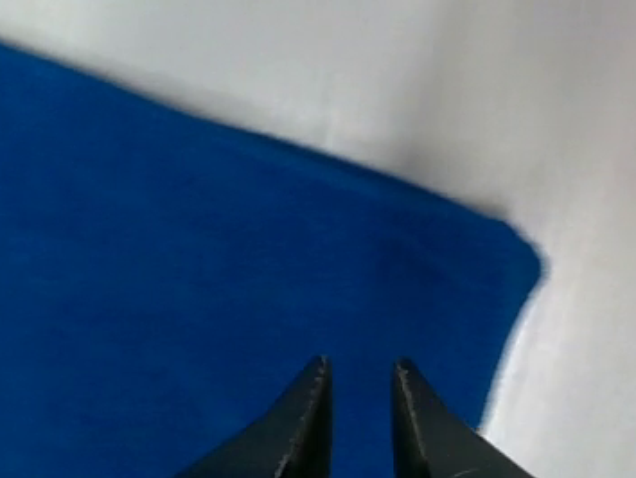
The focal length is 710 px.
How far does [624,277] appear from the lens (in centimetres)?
19.5

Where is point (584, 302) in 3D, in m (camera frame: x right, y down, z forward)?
(0.077, 0.018, 0.198)

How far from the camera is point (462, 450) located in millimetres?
93

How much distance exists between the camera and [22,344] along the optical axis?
0.225m

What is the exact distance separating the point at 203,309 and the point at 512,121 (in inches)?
4.15

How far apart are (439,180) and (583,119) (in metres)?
0.042

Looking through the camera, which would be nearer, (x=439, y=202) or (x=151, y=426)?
(x=439, y=202)

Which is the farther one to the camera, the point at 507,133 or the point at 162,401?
the point at 162,401

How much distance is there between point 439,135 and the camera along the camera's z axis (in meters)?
0.195

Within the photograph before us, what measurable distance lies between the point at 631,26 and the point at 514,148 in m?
0.043

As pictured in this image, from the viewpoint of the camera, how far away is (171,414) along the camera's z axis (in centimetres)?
22.4

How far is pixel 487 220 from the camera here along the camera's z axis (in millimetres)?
196

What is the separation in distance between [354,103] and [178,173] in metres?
0.054

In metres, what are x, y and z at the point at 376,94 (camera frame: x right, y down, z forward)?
(0.016, -0.039, 0.195)

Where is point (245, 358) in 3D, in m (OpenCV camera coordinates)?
(-0.022, 0.037, 0.217)

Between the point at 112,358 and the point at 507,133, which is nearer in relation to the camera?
the point at 507,133

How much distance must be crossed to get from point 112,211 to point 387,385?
9.6cm

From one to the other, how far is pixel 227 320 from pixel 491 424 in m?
0.087

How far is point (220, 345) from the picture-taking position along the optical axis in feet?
0.713

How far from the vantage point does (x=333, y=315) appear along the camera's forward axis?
21.0 centimetres

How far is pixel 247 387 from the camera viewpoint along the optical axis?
218 mm
